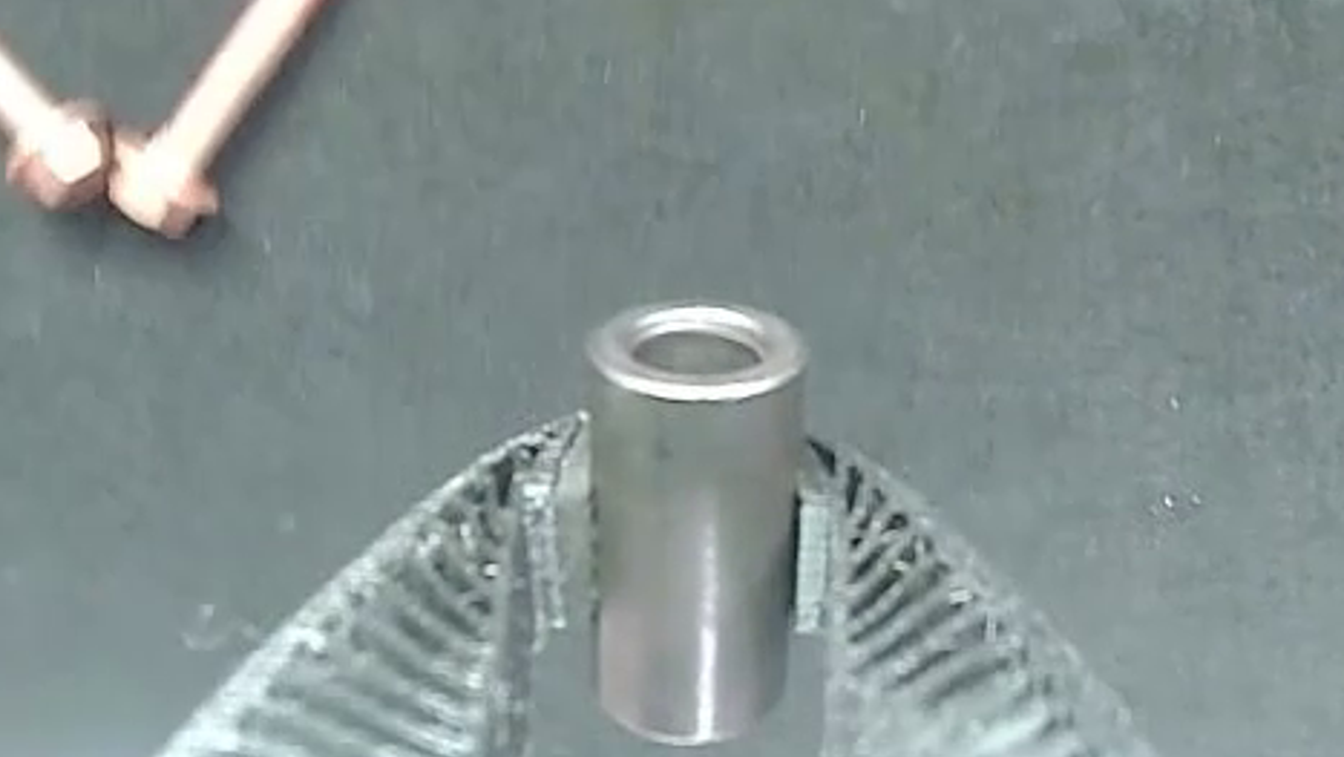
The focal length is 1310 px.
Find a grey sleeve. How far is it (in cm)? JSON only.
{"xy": [697, 585], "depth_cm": 11.7}
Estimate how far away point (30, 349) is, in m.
0.263
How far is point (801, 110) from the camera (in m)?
0.248
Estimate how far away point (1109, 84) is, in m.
0.244
